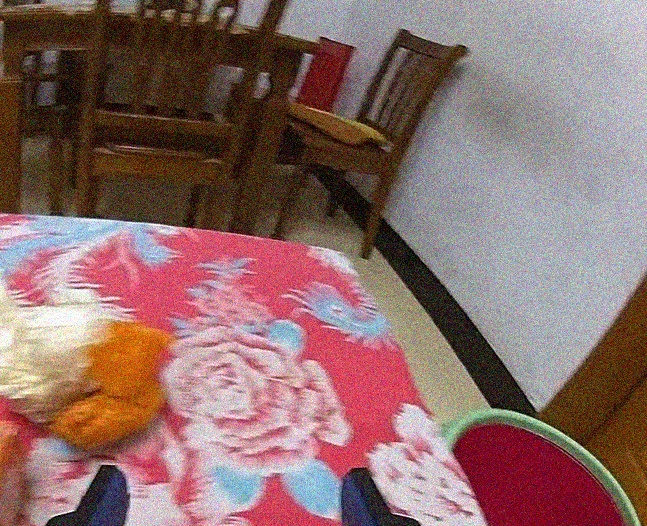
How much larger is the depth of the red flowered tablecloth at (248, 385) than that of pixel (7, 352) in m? About 0.109 meters
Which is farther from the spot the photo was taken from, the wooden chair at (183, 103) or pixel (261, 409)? The wooden chair at (183, 103)
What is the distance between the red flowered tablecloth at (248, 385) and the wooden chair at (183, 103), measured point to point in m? About 0.853 meters
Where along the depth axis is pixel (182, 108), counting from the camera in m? About 0.956 meters
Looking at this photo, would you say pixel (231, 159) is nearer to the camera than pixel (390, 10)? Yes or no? Yes
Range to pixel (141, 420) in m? About 0.189 meters
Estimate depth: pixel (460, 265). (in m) About 1.511 meters
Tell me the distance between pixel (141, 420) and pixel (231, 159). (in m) About 0.925 meters
